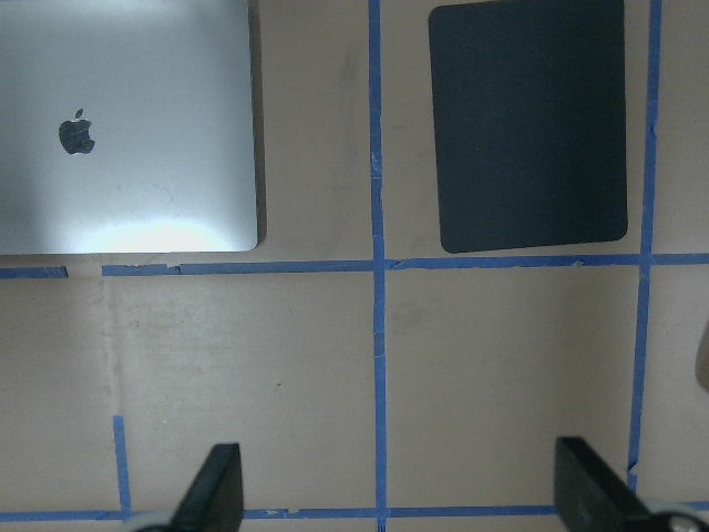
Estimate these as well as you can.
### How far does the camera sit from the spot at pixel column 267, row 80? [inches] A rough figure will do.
17 inches

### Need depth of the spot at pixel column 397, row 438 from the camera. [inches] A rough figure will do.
19 inches

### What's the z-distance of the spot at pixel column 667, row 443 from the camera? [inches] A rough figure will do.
19 inches

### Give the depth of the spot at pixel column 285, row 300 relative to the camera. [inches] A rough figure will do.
18 inches

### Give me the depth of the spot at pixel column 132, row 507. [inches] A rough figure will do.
20 inches

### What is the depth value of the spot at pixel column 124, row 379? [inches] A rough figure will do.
19 inches

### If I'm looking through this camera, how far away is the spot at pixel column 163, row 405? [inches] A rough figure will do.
19 inches

